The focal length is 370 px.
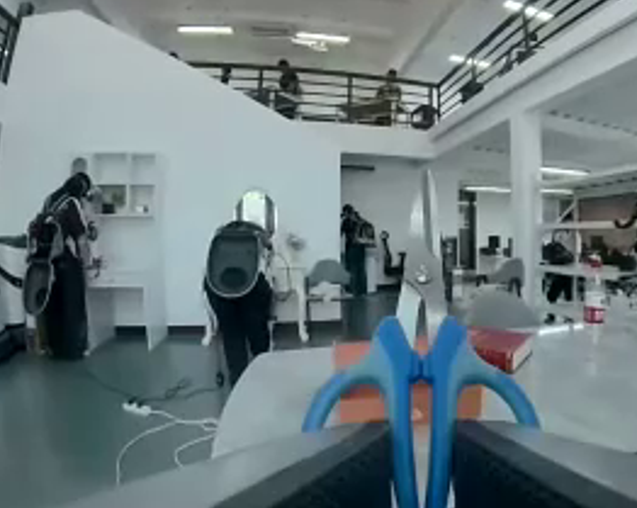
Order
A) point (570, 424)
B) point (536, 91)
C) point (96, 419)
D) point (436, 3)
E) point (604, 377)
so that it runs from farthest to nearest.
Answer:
point (436, 3), point (536, 91), point (96, 419), point (604, 377), point (570, 424)

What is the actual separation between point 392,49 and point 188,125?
6211 mm

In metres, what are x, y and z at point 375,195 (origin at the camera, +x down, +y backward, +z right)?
(-1.051, -6.474, 0.996)

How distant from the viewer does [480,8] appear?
19.615 feet

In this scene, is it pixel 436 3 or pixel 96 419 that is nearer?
pixel 96 419

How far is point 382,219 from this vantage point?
6551mm

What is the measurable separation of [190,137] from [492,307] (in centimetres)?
353.1

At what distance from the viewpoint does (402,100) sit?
606.3 centimetres

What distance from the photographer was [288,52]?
8.429 m

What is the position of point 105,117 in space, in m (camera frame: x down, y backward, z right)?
(-1.397, -3.716, -2.308)

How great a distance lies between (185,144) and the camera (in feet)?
12.650

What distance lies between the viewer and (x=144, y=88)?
373.3 cm

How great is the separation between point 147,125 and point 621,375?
14.248ft

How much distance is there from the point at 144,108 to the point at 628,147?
20.934 feet

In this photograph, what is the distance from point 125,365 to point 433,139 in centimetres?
510.0

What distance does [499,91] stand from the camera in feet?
11.416

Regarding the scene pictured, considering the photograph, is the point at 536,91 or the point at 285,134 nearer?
the point at 536,91

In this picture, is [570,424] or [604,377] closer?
[570,424]

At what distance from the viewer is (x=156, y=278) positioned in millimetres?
3769

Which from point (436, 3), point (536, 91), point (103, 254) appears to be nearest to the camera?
point (536, 91)

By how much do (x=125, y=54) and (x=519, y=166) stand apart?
14.377 ft

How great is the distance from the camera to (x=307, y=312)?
155.49 inches

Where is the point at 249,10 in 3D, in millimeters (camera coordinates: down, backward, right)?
(-5194, -7274, -1725)
